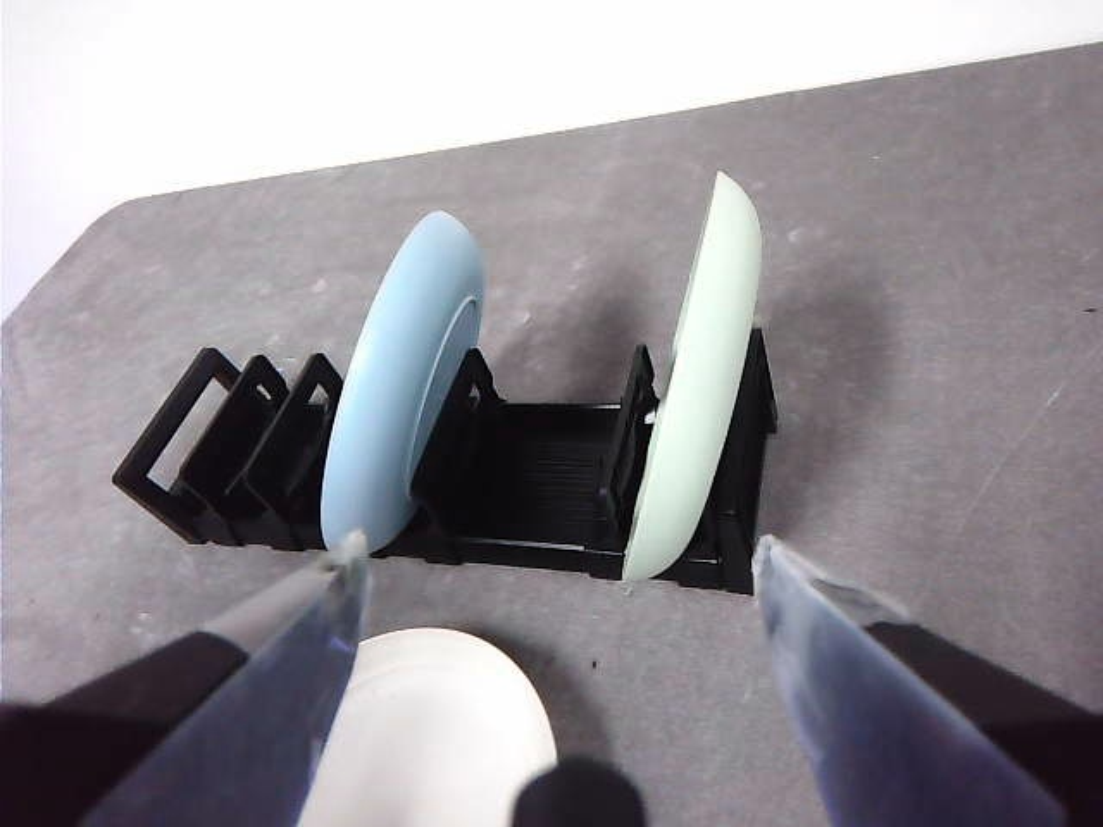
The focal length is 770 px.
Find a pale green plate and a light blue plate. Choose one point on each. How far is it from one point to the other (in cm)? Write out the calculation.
Pale green plate: at (693, 381), depth: about 28.6 cm
Light blue plate: at (398, 378), depth: about 35.5 cm
Difference across the image: about 12.3 cm
Depth difference = 35.5 - 28.6 = 6.9 cm
Straight-line distance = sqrt(difference across the image^2 + depth difference^2) = sqrt(12.3^2 + 6.9^2) = 14.1 cm
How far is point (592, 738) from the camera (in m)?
0.386
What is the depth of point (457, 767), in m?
0.392
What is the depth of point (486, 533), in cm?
47.0
